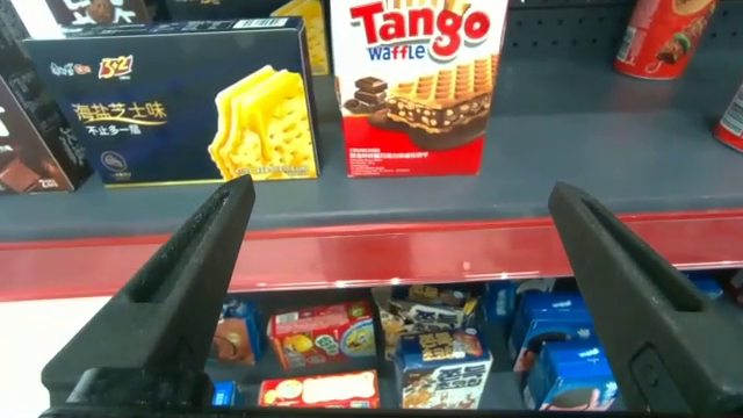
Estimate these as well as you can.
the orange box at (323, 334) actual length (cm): 15.6
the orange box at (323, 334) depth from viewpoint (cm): 58.2
